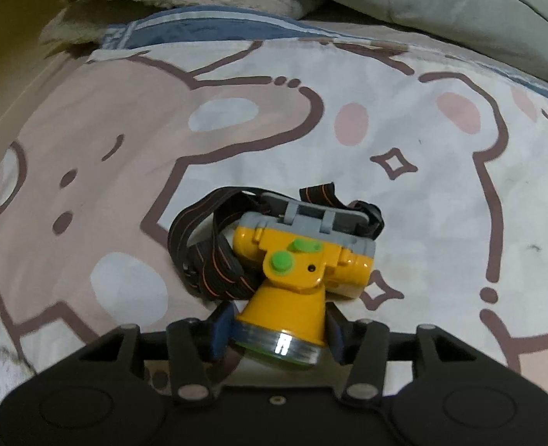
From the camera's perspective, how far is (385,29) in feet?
1.163

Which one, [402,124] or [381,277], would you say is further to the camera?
[402,124]

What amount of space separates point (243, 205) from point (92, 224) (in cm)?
13.5

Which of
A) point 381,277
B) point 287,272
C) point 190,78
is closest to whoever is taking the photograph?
point 287,272

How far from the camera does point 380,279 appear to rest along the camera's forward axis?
16.3 cm

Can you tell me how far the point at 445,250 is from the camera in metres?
0.164

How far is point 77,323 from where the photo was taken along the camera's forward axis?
0.508ft

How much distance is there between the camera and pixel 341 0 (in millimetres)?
345

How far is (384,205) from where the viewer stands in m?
0.188

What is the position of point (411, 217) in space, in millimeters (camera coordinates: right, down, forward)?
(94, -4, 181)

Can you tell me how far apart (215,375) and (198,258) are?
6.6 centimetres

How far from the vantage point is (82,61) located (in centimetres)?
38.6

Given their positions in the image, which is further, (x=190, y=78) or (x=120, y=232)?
(x=190, y=78)

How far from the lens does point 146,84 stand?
274 millimetres

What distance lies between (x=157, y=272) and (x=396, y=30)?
46.7cm

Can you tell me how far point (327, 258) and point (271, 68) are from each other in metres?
0.226

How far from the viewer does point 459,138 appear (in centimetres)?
19.9

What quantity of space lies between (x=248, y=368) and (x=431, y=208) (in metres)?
0.158

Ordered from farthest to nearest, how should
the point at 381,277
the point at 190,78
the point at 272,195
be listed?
the point at 190,78
the point at 381,277
the point at 272,195

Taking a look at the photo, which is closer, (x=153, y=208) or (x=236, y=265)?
(x=236, y=265)

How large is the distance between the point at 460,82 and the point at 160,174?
29.2 cm

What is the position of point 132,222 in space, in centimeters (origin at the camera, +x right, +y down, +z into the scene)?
(-10.6, -0.2, 19.7)

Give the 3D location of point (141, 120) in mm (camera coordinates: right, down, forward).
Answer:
(-130, -102, 250)
